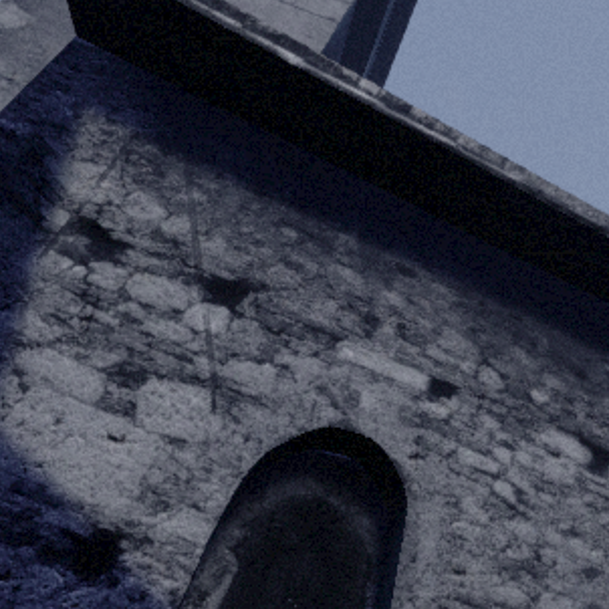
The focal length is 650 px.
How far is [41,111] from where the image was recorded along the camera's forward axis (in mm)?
4175

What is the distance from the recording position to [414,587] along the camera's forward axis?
2.96 m

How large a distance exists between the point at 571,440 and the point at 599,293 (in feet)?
4.08

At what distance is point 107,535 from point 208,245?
1704mm

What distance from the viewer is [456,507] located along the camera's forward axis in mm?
3259

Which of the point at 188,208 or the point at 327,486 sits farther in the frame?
the point at 188,208

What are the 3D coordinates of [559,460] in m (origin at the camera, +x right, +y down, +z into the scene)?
(1.52, 0.93, 3.56)

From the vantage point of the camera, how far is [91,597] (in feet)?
8.90

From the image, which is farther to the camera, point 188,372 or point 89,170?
point 89,170

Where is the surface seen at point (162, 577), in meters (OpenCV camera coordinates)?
(-0.61, 1.20, 2.80)

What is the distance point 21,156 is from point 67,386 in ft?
3.98

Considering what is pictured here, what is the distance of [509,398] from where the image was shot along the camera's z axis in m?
3.75

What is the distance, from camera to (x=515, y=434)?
3.61 metres

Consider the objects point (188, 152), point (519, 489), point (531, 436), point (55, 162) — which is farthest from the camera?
point (188, 152)

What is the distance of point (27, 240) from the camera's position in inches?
144

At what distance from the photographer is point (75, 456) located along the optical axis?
3.05 m

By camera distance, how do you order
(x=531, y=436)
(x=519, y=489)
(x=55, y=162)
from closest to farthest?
(x=519, y=489) → (x=531, y=436) → (x=55, y=162)

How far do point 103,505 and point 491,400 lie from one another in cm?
216

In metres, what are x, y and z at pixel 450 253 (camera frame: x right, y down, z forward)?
(0.99, -0.32, 4.32)

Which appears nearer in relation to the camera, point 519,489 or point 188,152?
point 519,489

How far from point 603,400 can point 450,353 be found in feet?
3.61

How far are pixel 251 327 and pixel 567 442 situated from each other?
1.99 metres

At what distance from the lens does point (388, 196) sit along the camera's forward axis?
14.7 feet
